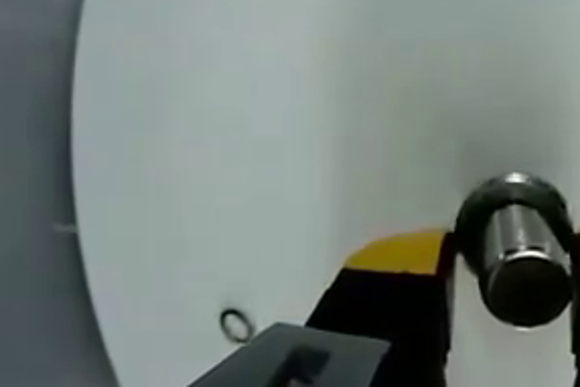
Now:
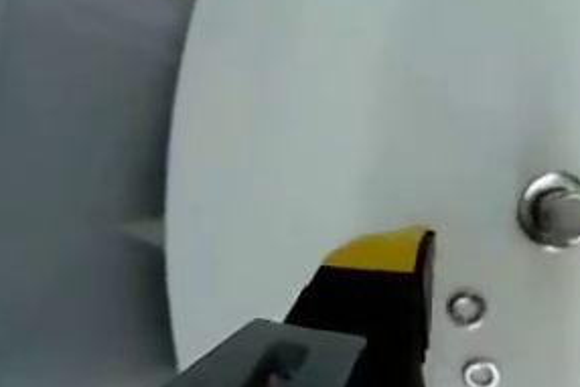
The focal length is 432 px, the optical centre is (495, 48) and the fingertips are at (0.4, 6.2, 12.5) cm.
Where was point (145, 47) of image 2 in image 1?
[48, 27]
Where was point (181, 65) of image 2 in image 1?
[78, 42]
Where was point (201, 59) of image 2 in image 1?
[100, 29]
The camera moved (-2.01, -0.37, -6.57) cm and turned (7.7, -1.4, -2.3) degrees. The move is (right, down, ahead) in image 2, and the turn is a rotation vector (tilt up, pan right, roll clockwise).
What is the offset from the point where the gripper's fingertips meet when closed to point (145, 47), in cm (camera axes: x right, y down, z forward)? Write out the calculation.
Same point in image 1: (48, 27)
Lens distortion: too large to triangulate
Depth ≈ 21.5 cm
Right of the camera ≈ -23.0 cm
Down from the camera ≈ -0.1 cm
From the fingertips = (right, down, depth) - fingertips = (-23.0, -0.1, 21.5) - (0.4, 6.2, 12.5) = (-23.4, -6.3, 9.0) cm
Between the fingers? no
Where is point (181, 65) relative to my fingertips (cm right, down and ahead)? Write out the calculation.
Same point in image 1: (78, 42)
Lens distortion: too large to triangulate
Depth ≈ 22.3 cm
Right of the camera ≈ -20.1 cm
Down from the camera ≈ 1.1 cm
From the fingertips = (right, down, depth) - fingertips = (-20.1, 1.1, 22.3) - (0.4, 6.2, 12.5) = (-20.5, -5.1, 9.8) cm
Between the fingers? no
